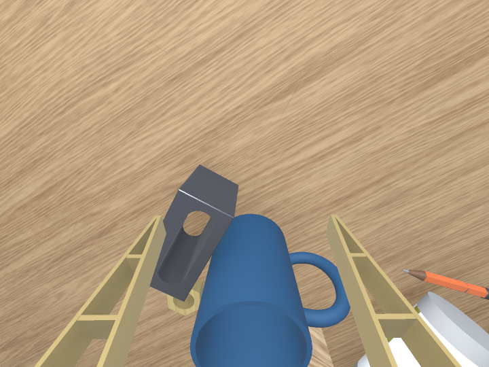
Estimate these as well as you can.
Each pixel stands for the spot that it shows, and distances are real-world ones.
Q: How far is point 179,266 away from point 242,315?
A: about 6.5 centimetres
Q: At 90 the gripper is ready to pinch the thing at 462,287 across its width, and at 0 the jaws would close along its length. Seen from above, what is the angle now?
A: about 17 degrees
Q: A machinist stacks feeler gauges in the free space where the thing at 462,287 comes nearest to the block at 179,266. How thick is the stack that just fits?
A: about 17.9 centimetres
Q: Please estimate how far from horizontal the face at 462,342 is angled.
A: about 45 degrees
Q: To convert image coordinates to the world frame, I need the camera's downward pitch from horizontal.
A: about 73 degrees
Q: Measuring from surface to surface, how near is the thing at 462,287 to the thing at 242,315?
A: about 9.1 centimetres
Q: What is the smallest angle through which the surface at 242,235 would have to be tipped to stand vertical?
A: about 0 degrees
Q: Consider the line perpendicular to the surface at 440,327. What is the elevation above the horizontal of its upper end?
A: about 21 degrees
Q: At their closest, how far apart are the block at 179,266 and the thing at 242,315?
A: about 0.6 centimetres
